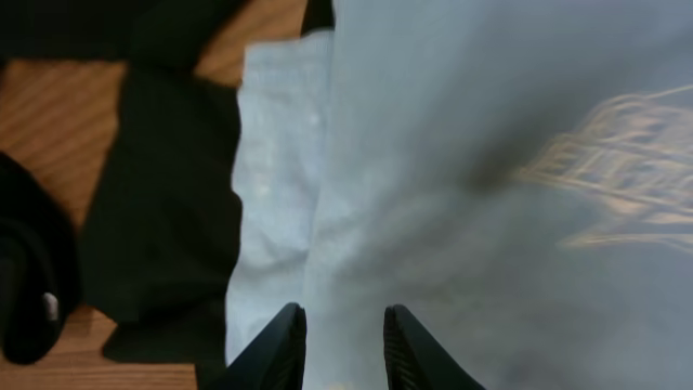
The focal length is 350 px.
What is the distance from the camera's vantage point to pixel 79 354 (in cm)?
23.4

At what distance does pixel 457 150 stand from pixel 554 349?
0.304 ft

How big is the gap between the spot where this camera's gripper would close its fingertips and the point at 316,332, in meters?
0.09

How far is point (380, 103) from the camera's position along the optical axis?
0.14 meters

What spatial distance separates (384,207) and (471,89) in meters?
0.06

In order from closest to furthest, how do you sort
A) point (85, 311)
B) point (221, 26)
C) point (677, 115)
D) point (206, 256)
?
point (677, 115)
point (221, 26)
point (206, 256)
point (85, 311)

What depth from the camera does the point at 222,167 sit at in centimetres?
16.7

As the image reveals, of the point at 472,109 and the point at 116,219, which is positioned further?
the point at 116,219

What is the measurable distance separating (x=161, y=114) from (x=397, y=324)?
0.500 ft

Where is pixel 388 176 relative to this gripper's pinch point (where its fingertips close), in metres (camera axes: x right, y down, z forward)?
(0.019, -0.042, 0.053)

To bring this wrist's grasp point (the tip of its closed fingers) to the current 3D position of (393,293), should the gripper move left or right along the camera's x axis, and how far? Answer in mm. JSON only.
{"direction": "right", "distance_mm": 23}

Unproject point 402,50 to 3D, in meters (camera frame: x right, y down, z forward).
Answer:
(0.023, -0.056, 0.136)

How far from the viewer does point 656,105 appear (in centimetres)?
11.8

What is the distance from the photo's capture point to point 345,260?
0.16m

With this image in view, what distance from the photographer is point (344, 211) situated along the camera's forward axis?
15.6 cm

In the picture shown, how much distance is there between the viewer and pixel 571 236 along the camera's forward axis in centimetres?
13.4

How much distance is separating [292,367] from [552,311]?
0.12m

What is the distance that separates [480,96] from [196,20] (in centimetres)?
12.5

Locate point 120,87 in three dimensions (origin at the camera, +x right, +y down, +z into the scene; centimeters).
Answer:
(-11.4, -5.4, 17.8)

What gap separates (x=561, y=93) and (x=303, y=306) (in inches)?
5.59

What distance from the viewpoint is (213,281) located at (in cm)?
18.2

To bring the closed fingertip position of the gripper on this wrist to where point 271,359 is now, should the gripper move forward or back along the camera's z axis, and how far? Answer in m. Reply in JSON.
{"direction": "back", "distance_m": 0.032}

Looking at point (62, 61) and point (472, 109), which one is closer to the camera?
point (472, 109)

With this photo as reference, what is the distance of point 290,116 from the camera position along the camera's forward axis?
153mm

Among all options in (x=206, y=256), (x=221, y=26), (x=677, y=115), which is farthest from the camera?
(x=206, y=256)

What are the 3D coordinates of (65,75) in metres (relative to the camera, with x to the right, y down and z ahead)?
(-0.149, -0.063, 0.186)

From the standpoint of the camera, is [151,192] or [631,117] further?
[151,192]
